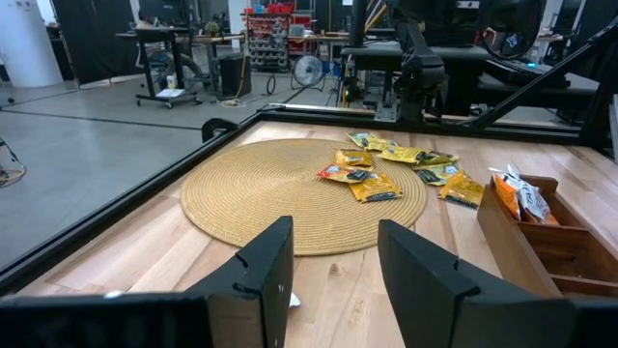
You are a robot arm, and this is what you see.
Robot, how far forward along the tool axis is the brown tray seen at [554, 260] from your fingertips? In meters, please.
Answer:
approx. 0.168 m
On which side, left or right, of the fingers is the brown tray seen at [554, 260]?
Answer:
right
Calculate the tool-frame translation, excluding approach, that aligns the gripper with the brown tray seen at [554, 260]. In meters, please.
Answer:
right 0.234 m; down 0.130 m
